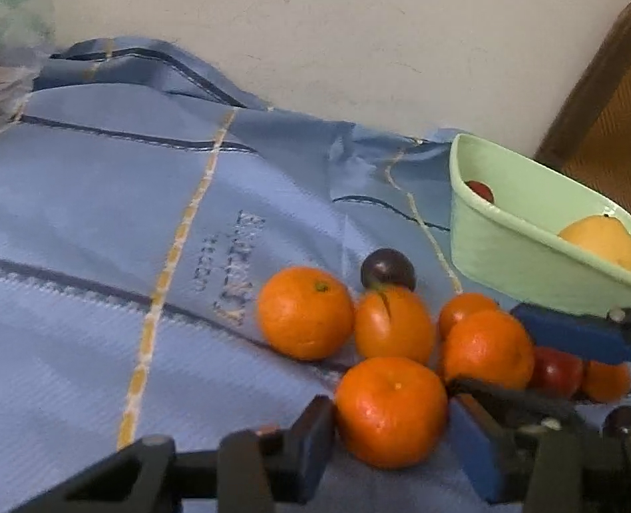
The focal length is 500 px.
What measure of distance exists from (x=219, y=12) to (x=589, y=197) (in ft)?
1.131

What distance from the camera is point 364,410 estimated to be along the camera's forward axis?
0.464 feet

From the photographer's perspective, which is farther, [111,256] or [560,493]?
[111,256]

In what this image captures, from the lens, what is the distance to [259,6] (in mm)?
356

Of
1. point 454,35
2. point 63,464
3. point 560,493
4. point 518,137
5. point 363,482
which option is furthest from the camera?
point 518,137

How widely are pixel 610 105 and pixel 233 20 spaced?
0.355 meters

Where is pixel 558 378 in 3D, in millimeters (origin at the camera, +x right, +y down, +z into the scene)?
(105, 53, 193)

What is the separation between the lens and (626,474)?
7.1cm

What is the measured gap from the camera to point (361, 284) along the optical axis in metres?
0.248

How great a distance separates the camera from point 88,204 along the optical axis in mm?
236

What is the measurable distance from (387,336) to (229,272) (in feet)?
0.276

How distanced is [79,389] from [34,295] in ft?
0.161

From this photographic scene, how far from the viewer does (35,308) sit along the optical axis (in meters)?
0.168

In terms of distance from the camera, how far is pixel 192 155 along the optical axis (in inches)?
12.11

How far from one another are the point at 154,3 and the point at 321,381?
1.052 ft

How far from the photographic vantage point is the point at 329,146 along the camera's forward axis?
40.2 centimetres

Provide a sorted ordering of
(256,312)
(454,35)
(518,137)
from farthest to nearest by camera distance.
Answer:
(518,137)
(454,35)
(256,312)

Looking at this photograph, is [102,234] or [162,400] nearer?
[162,400]

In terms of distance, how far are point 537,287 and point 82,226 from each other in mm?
250

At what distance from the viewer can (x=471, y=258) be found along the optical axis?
281mm

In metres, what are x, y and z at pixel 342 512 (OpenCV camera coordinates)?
(0.006, 0.079, 0.139)

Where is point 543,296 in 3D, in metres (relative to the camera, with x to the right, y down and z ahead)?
(0.136, 0.023, 0.275)

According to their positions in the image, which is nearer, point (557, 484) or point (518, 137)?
point (557, 484)
